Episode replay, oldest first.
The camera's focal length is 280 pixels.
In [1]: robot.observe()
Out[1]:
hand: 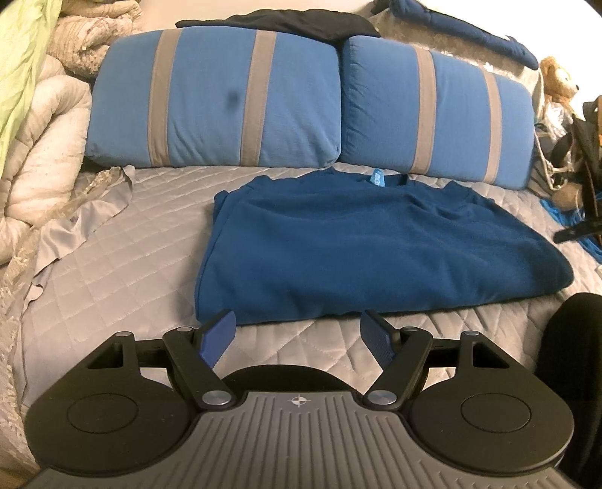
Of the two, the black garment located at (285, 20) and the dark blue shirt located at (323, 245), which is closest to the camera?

dark blue shirt

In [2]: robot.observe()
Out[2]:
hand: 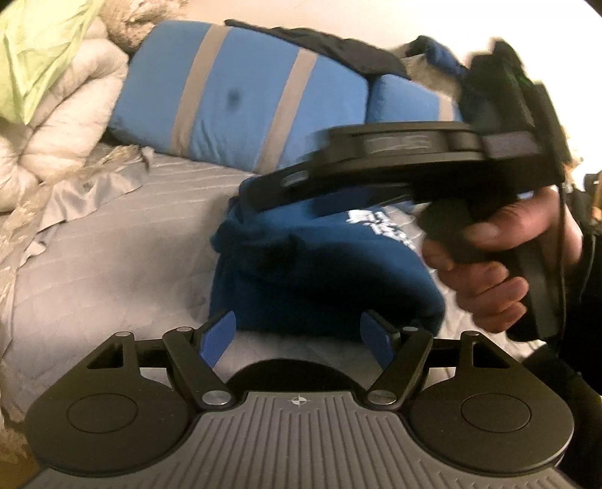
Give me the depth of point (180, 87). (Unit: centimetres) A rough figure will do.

46

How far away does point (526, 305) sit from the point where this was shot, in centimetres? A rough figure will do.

11

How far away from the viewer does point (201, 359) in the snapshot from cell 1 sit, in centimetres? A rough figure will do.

8

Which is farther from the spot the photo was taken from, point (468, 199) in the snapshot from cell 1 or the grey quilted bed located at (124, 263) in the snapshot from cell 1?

point (468, 199) in the snapshot from cell 1

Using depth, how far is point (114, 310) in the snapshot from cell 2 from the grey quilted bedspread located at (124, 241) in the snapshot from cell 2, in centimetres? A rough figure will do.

12

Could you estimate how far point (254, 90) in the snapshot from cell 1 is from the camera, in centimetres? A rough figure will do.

48

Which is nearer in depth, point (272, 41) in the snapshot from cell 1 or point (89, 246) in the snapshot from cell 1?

point (89, 246) in the snapshot from cell 1

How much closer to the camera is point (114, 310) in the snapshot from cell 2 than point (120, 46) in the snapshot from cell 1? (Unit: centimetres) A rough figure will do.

18

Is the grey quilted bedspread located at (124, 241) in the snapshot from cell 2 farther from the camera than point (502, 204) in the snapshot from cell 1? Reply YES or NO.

NO.

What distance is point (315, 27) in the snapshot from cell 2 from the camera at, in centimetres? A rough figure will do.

69

